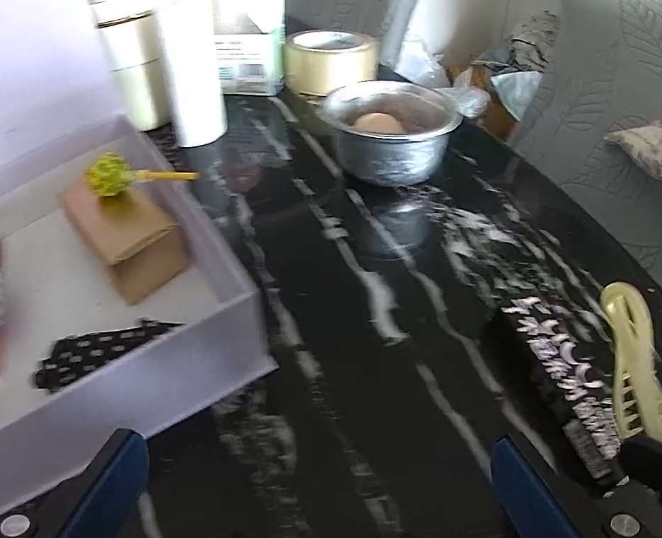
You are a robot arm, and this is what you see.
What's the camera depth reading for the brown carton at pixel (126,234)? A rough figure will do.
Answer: The brown carton at pixel (126,234) sits about 0.22 meters away.
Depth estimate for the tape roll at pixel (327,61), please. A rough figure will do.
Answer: The camera is 0.40 meters from the tape roll at pixel (327,61).
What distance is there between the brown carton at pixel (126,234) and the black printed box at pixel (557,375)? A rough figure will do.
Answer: Best guess: 0.24 meters.
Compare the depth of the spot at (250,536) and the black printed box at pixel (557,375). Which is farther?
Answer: The black printed box at pixel (557,375) sits farther back.
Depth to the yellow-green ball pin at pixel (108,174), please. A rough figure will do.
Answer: I'd say 0.23 meters.
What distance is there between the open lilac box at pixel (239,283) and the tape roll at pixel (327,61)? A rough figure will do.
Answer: Around 0.31 meters.
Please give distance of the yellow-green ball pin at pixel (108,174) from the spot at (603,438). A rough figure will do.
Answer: Best guess: 0.30 meters.
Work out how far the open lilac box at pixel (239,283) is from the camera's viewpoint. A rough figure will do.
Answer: The depth is 0.18 meters.
